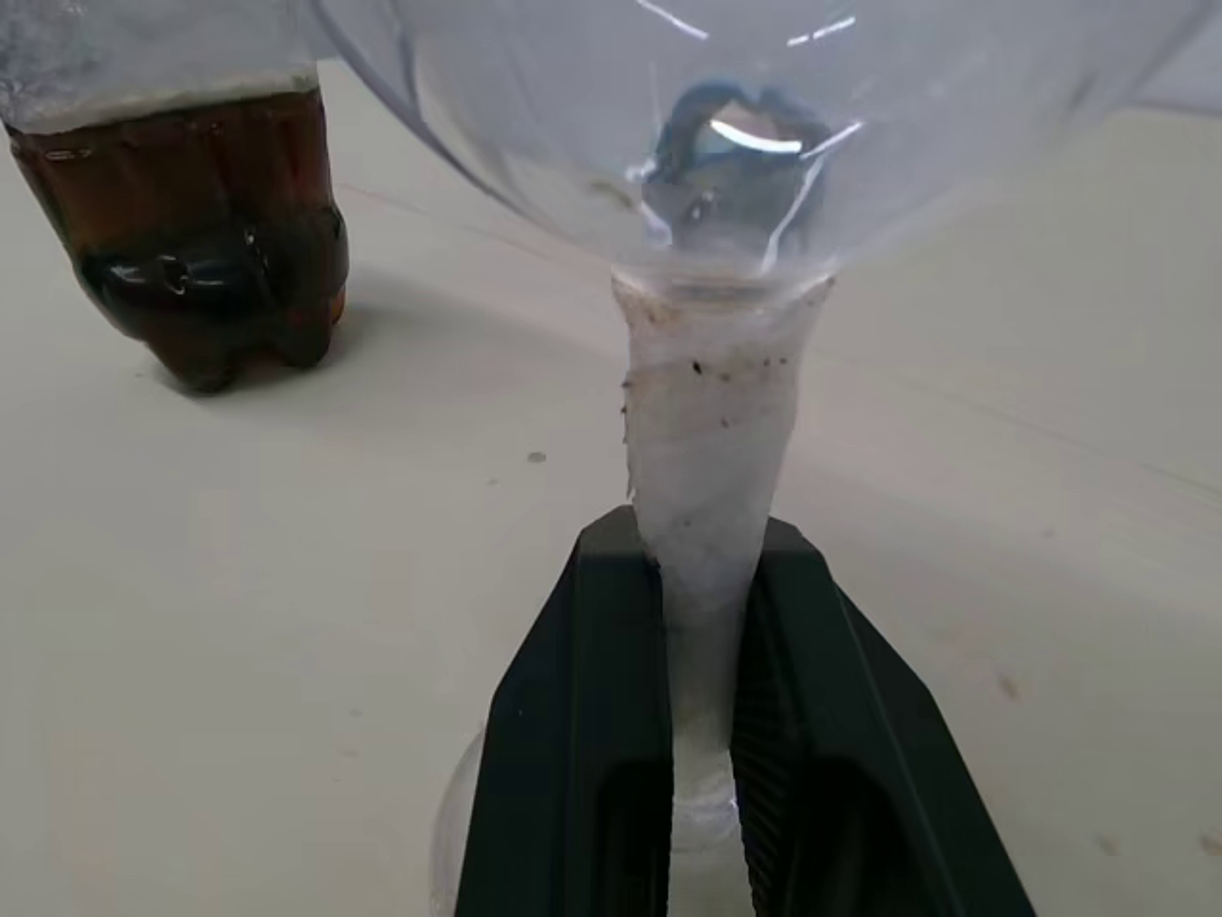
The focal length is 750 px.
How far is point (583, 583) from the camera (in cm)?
7.1
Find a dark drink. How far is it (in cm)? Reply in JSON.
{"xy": [197, 220], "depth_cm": 18.0}
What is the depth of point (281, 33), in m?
0.17
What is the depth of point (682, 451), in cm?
6.5
